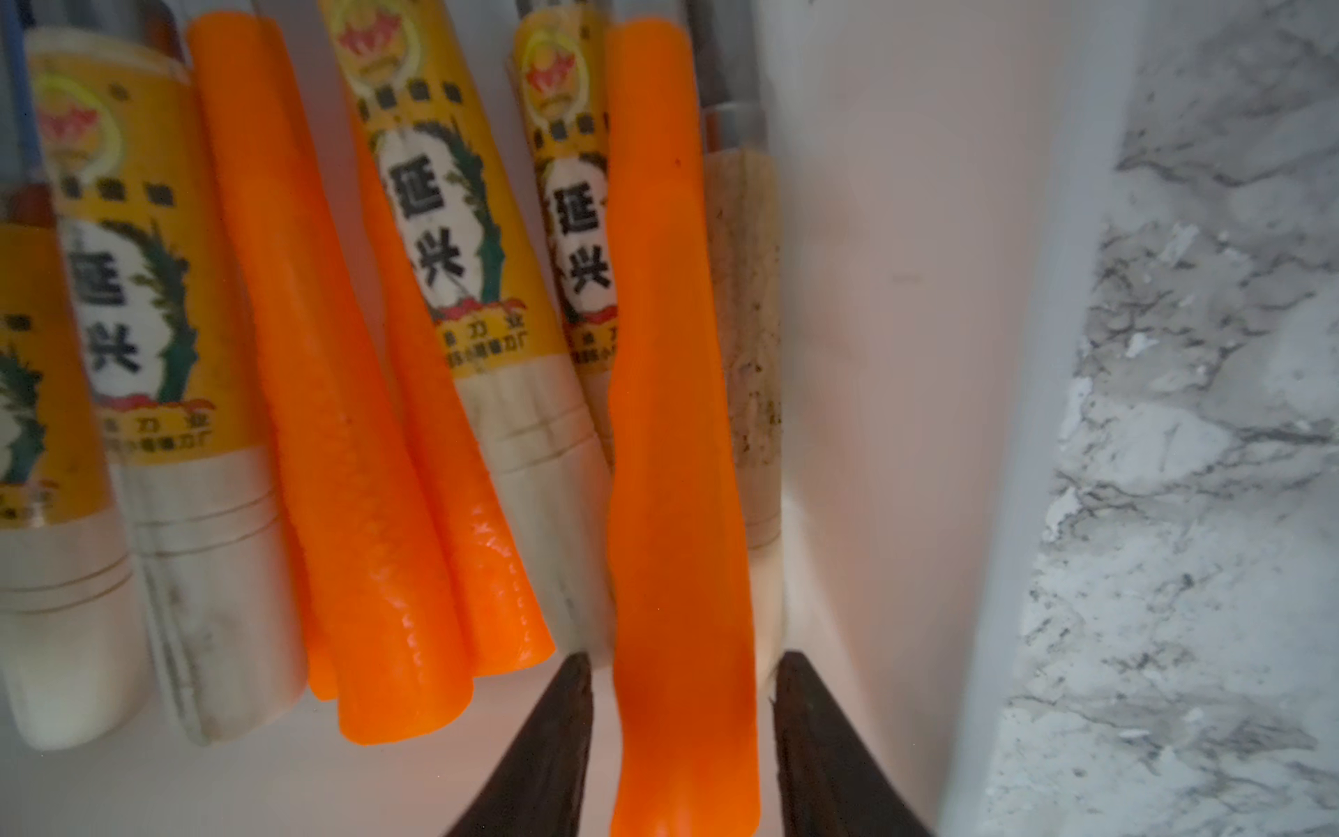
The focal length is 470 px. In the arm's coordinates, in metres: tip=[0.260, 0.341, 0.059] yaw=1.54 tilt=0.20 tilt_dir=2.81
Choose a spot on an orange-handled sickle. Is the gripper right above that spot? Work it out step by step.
Orange-handled sickle: at (674, 363)
Going straight down, the gripper lands at: (675, 683)
Offset right in the image ≈ 0.000 m
Offset up in the image ≈ 0.061 m
Image right, in the arm's axes = (cos(yaw), sin(yaw)) = (cos(1.54), sin(1.54)) = (0.031, 1.000)
Image up, in the arm's axes = (-sin(yaw), cos(yaw)) = (-1.000, 0.031)
Move = offset right × image right + offset up × image up = 0.000 × (0.031, 1.000) + 0.061 × (-1.000, 0.031) = (-0.061, 0.002) m
Target = tip + move = (0.260, 0.341) + (-0.061, 0.002) = (0.199, 0.343) m
Distance to move = √((-0.061)² + 0.002²) = 0.061 m
Lined up (within 0.02 m)? 0.061 ≥ 0.02, so no
